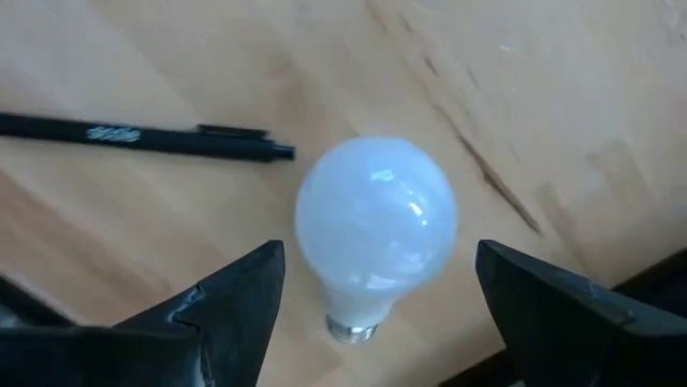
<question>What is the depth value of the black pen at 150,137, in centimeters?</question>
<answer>Around 14.3 cm.</answer>
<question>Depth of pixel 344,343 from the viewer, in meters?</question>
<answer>Around 0.200 m.</answer>
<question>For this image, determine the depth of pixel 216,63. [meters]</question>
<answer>Around 0.138 m.</answer>
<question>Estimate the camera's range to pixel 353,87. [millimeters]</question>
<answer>Around 142 mm.</answer>
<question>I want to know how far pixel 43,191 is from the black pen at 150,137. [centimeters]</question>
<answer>Around 6.6 cm.</answer>
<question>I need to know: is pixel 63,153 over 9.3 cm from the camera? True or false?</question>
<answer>True.</answer>
